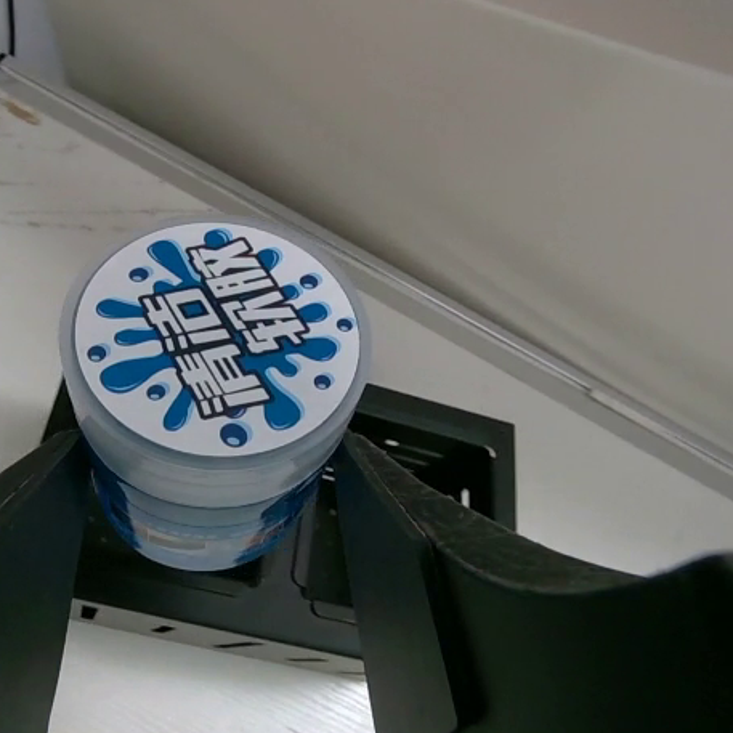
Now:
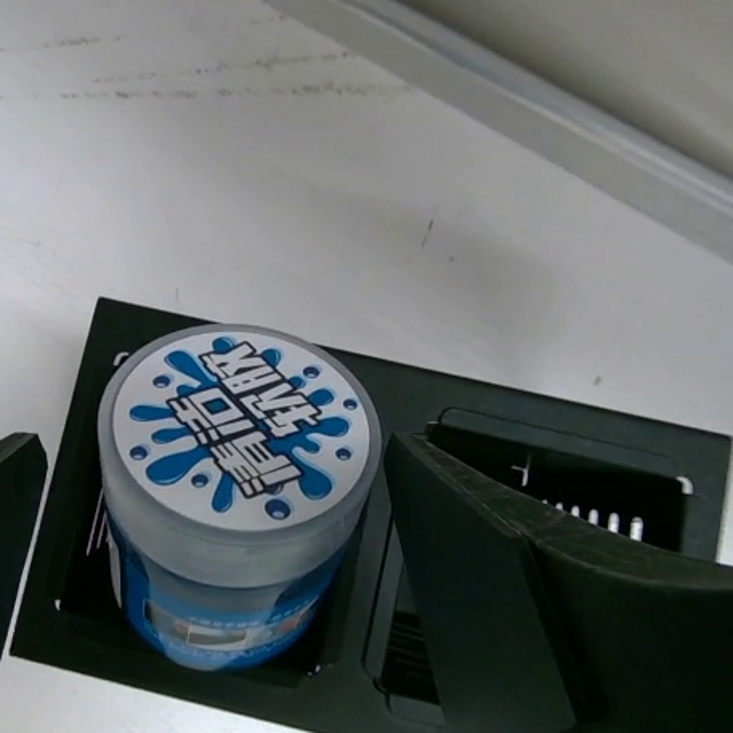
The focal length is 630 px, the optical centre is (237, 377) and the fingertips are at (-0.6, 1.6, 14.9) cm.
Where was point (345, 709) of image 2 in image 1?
[279, 611]
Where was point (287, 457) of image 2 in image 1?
[258, 378]
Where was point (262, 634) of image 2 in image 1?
[221, 546]
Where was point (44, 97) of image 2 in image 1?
out of view
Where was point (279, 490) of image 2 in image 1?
[241, 413]
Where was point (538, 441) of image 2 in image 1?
[400, 421]
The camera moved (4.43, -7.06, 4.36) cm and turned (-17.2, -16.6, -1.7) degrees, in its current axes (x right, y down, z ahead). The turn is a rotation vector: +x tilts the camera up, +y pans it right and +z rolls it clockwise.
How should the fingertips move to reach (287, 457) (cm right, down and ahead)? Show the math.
Same point in image 1: (258, 378)
Lens distortion: small
With the camera's turn undone = (258, 378) rotated by (17.2, 16.6, 1.7) degrees = (458, 180)
Disparity in y = 180 - 457 = -277 px
Pixels from centre = 180 - 377 = -197 px
Depth = (focal length × move down - pixels from centre × move ahead) / disparity = (630 × (-7.06) - (-197) × 4.36) / (-277) = (-4447.8 - (-858.92)) / (-277) = -3588.88 / (-277) = 13.0 cm
Right of the camera = (x - centre x) × depth / focal length = (287 - 237) × 13.0 / 630 = 1.0 cm
Down from the camera = (y - centre y) × depth / focal length = (457 - 377) × 13.0 / 630 = 1.7 cm
From the fingertips = (right, down, depth) - fingertips = (1.0, 1.7, 13.0) - (-0.6, 1.6, 14.9) = (1.6, 0.1, -1.9) cm
Would the fingertips close on that exact spot? maybe
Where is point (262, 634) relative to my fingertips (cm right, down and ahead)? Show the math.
Same point in image 1: (221, 546)
Lens distortion: small
With the camera's turn undone = (221, 546) rotated by (17.2, 16.6, 1.7) degrees = (404, 356)
Disparity in y = 356 - 634 = -278 px
Pixels from centre = 356 - 377 = -21 px
Depth = (focal length × move down - pixels from centre × move ahead) / disparity = (630 × (-7.06) - (-21) × 4.36) / (-278) = (-4447.8 - (-91.56)) / (-278) = -4356.24 / (-278) = 15.7 cm
Right of the camera = (x - centre x) × depth / focal length = (262 - 237) × 15.7 / 630 = 0.6 cm
Down from the camera = (y - centre y) × depth / focal length = (634 - 377) × 15.7 / 630 = 6.4 cm
From the fingertips = (right, down, depth) - fingertips = (0.6, 6.4, 15.7) - (-0.6, 1.6, 14.9) = (1.2, 4.8, 0.8) cm
Would the fingertips close on that exact spot? no
